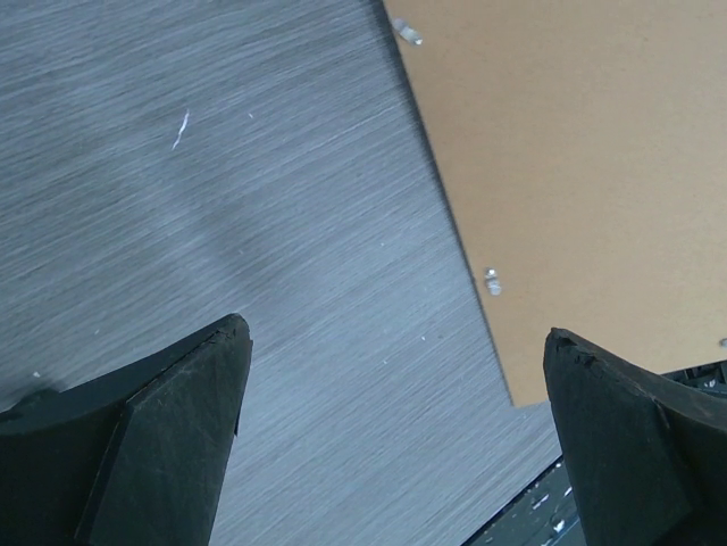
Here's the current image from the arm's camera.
- Find the real distance, not the image one, between the surface at <185, 152> and the surface at <718, 213>. I need it in centimeters. Roughly is fine.
- Roughly 35 centimeters
- Q: distance between the surface at <682, 48> and the surface at <548, 303>, in centimeters? Roughly is fine.
- Roughly 19 centimeters
- Measured from the camera, is the surface at <718, 213> farther than the surface at <195, 430>?
- Yes
- Depth to the surface at <548, 303>, please. I need it in centimeters. Roughly is fine.
- Roughly 37 centimeters
- Estimate depth: the surface at <682, 48>. I need it in centimeters. Roughly is fine.
- Roughly 29 centimeters
